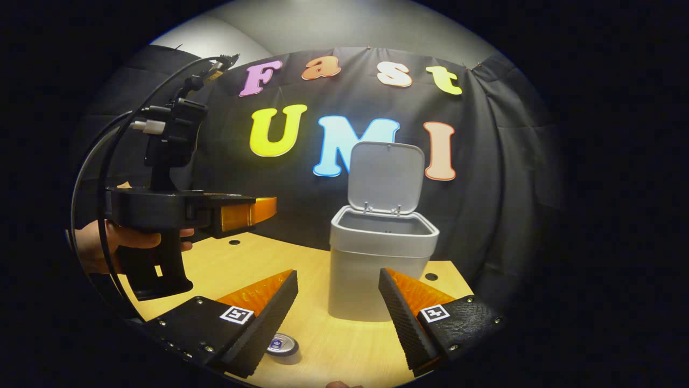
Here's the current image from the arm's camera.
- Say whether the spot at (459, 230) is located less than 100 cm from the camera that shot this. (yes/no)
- yes
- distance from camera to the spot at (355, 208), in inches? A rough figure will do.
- 18 in
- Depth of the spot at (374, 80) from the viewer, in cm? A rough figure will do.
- 67 cm
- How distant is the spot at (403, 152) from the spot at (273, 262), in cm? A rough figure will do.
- 60 cm
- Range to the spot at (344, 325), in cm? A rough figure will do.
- 30 cm
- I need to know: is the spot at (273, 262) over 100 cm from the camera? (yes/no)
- no
